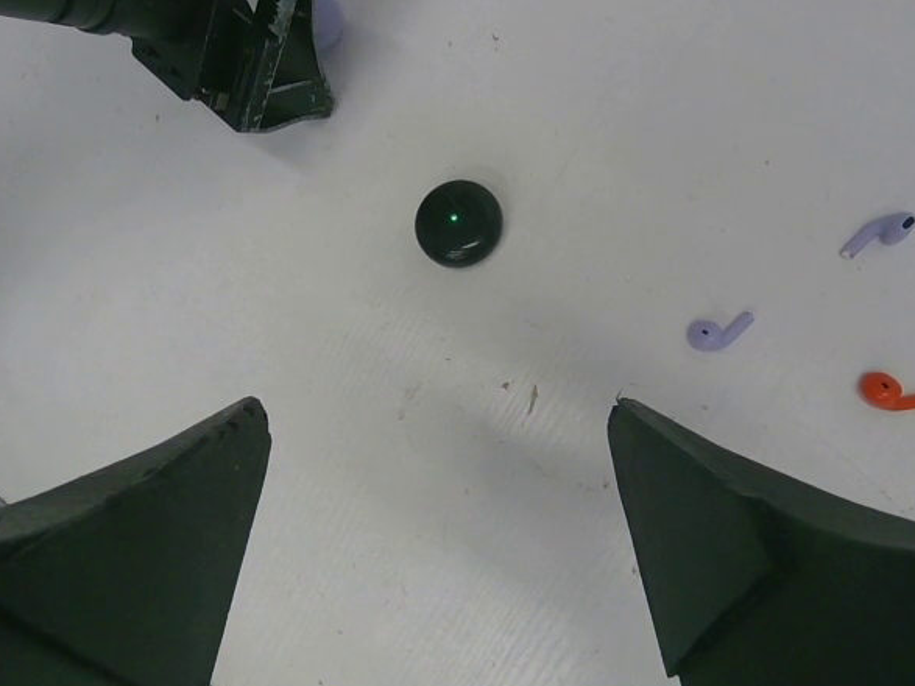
Taken left-right from the claw, the red earbud at (x=881, y=388) is located 8in to the right.
The left/right gap between the gripper fingers and the lavender earbud at (x=708, y=335) measures 5in to the right.
The approach depth from the fingertips to the lavender earbud at (x=708, y=335) is about 4in.
